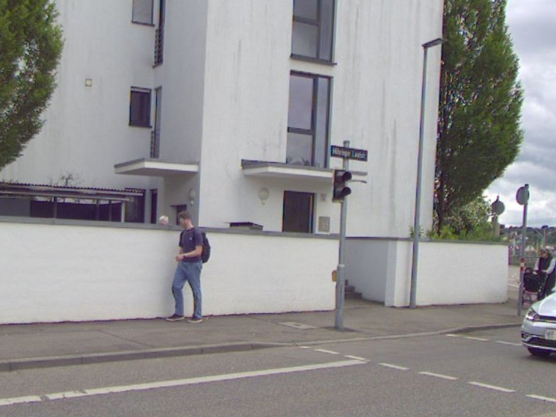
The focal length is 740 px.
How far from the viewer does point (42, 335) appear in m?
9.72

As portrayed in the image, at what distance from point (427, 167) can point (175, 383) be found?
16.3 metres

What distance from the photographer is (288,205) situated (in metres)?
23.5

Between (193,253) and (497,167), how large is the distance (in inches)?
566

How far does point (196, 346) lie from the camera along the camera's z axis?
10462 mm

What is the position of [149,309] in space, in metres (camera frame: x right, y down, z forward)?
(-2.35, 1.77, 13.19)

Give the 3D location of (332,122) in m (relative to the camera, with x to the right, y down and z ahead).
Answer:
(1.44, -2.25, 21.00)

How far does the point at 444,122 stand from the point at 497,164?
269 centimetres

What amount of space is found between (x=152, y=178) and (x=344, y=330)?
9.66m

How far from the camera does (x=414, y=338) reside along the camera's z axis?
12254 millimetres

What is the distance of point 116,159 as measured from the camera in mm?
19248

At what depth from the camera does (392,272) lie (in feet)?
59.6

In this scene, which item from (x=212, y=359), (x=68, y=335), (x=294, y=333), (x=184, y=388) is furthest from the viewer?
(x=294, y=333)

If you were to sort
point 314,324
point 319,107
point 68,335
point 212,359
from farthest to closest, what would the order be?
point 319,107 → point 314,324 → point 68,335 → point 212,359

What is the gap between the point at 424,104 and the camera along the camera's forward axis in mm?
22729

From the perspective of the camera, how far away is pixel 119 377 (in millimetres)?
7761

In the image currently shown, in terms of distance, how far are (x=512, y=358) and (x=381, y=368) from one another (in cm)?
239

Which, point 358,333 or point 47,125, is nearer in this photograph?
point 358,333

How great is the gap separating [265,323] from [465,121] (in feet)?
41.2

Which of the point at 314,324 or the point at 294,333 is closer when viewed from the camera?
the point at 294,333

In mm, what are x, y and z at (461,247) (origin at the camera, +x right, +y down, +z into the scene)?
(4709, 1029, 20177)

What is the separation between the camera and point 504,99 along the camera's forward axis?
23942mm

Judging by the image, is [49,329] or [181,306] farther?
[181,306]
